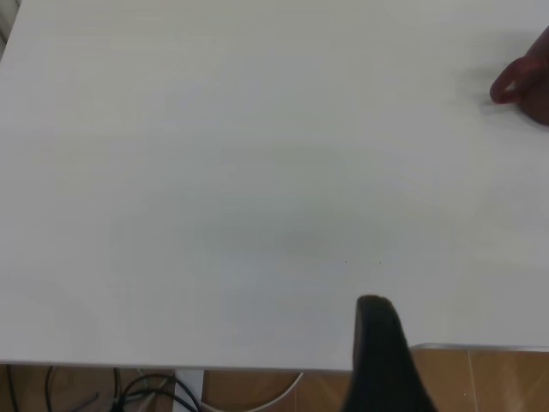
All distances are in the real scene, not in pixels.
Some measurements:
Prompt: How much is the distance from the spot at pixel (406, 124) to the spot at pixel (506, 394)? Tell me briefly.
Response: It's about 92.2 centimetres.

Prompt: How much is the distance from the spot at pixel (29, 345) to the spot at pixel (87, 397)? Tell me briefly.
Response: It's about 88.5 centimetres.

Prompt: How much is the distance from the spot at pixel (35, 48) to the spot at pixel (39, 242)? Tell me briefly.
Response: It's about 24.8 centimetres.

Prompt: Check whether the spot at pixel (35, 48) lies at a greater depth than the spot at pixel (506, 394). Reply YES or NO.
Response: NO.

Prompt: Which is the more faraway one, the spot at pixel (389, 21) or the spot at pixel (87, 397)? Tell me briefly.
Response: My answer is the spot at pixel (87, 397).

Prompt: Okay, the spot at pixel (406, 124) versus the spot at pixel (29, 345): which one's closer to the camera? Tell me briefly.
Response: Pretty sure it's the spot at pixel (29, 345).

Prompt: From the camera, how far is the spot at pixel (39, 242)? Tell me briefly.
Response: Around 51.6 centimetres.

